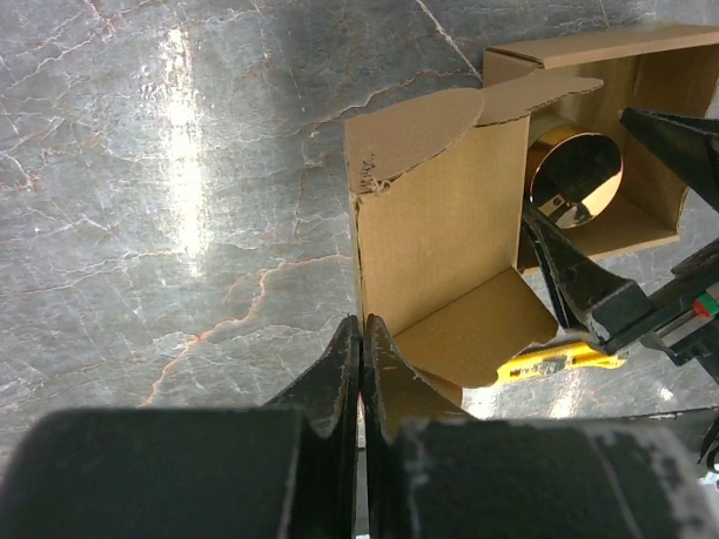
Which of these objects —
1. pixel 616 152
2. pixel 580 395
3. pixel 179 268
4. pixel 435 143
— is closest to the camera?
pixel 435 143

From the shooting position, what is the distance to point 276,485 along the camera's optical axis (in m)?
0.03

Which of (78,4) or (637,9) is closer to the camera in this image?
(78,4)

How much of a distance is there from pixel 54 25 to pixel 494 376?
0.821 ft

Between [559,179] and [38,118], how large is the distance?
26.8 cm

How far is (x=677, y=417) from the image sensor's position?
463mm

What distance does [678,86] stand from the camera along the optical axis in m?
0.24

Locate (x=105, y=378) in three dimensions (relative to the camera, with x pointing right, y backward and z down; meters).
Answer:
(-0.167, -0.304, 0.072)

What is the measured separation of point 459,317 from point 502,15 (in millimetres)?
164

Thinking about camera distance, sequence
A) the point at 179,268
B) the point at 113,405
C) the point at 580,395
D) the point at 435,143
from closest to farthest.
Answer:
the point at 435,143, the point at 179,268, the point at 113,405, the point at 580,395

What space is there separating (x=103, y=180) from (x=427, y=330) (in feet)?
0.61

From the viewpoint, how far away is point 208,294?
11.39 inches

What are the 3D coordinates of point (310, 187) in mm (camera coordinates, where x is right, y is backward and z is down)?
(-28, -269, -48)

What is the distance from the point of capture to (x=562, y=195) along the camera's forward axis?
0.822ft

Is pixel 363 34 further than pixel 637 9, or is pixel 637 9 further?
pixel 637 9

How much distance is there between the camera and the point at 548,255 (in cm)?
21.4

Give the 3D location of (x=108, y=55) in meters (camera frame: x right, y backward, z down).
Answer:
(-0.119, -0.218, -0.101)

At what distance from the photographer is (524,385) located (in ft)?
1.28

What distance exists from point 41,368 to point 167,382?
2.93 inches

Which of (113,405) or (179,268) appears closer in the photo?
(179,268)

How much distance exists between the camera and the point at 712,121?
20.1cm

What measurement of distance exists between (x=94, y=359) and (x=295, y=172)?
0.583ft

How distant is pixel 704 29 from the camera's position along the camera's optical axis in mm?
209
